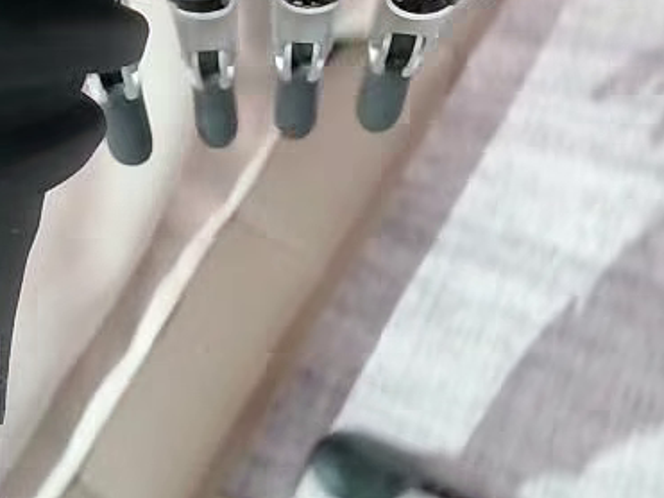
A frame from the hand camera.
> How far from the camera would you say pixel x=654, y=300 is (metres)?
about 0.637 m
> Tell me the distance from the camera to pixel x=489, y=344. Report lengths in metres.
about 0.630 m
> Give me the range from the camera to pixel x=562, y=292. Report lengths in metres.
about 0.646 m
> For the log: distance between pixel x=562, y=292 and pixel x=607, y=18 (metres)?
about 0.374 m
> What's the distance from my viewpoint to pixel x=217, y=296 (metres)?
about 0.383 m
